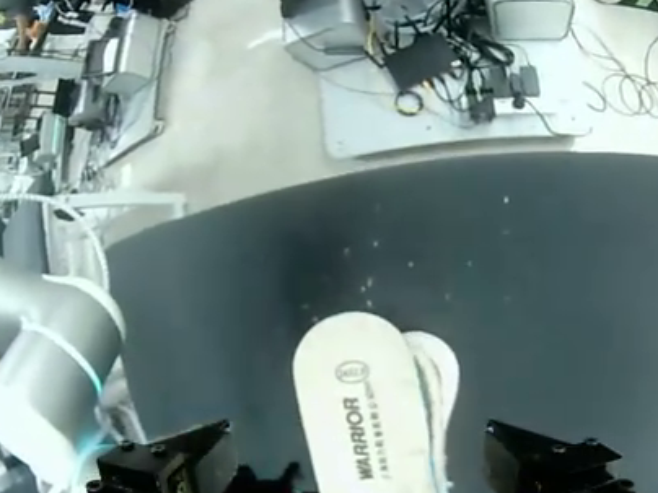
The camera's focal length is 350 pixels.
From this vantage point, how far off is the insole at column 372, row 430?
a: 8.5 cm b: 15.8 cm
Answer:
b
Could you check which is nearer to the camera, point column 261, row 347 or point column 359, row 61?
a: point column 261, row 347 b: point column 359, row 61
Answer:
a
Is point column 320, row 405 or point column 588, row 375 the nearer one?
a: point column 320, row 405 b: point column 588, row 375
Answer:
a
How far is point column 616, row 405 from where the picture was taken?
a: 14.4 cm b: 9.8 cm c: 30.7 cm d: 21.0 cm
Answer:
d
